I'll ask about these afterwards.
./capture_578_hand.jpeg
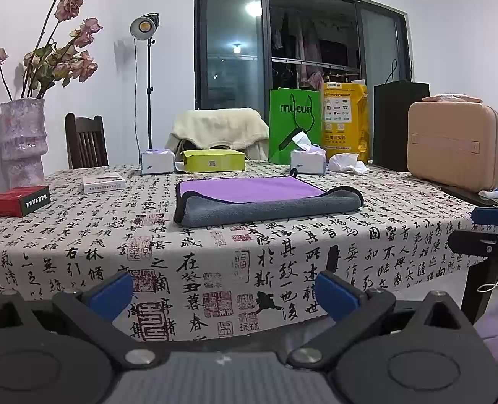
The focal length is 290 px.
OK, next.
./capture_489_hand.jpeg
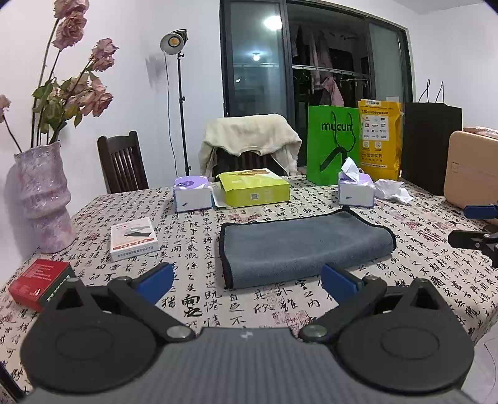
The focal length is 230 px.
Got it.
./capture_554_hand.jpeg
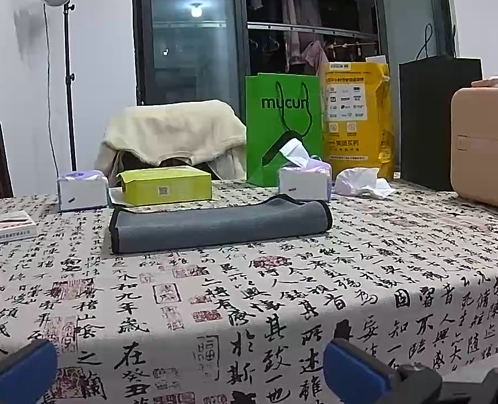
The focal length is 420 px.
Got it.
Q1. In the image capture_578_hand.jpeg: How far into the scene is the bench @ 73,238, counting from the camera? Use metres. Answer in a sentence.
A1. Seen from the camera, the bench @ 73,238 lies at a depth of 0.32 m.

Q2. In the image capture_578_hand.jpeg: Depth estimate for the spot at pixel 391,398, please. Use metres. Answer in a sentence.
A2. The camera's distance to the spot at pixel 391,398 comes out to 0.04 m.

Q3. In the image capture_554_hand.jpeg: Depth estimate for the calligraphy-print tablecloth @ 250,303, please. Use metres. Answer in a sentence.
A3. Seen from the camera, the calligraphy-print tablecloth @ 250,303 lies at a depth of 0.36 m.

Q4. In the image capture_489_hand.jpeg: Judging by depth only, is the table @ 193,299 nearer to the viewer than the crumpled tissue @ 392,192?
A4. yes

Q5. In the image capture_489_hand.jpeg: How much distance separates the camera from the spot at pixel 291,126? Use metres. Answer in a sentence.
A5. Seen from the camera, the spot at pixel 291,126 lies at a depth of 2.23 m.

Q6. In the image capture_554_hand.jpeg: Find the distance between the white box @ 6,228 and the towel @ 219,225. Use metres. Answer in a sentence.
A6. The white box @ 6,228 and the towel @ 219,225 sit about 0.32 m from each other.

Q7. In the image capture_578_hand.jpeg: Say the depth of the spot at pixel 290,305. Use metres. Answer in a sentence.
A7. Seen from the camera, the spot at pixel 290,305 lies at a depth of 0.35 m.

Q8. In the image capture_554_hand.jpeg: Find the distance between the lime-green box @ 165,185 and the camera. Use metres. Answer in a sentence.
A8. The lime-green box @ 165,185 lies at roughly 0.81 m from the camera.

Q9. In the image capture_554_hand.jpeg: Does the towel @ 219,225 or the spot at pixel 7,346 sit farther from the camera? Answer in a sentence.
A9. For the towel @ 219,225 versus the spot at pixel 7,346, the deeper object is the towel @ 219,225.

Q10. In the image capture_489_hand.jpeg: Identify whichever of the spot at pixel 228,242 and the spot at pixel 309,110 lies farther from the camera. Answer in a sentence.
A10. Given the spot at pixel 228,242 and the spot at pixel 309,110, the farther one from the lens is the spot at pixel 309,110.

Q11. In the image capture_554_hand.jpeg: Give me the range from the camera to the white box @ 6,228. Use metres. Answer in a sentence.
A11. From where the picture was taken, the white box @ 6,228 is about 0.55 m away.

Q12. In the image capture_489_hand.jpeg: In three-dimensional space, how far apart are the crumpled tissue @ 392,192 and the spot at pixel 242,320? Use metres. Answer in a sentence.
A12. Between the crumpled tissue @ 392,192 and the spot at pixel 242,320, the distance is 0.58 m.

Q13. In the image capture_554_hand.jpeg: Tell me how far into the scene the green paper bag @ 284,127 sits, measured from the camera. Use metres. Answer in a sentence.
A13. Seen from the camera, the green paper bag @ 284,127 lies at a depth of 1.00 m.

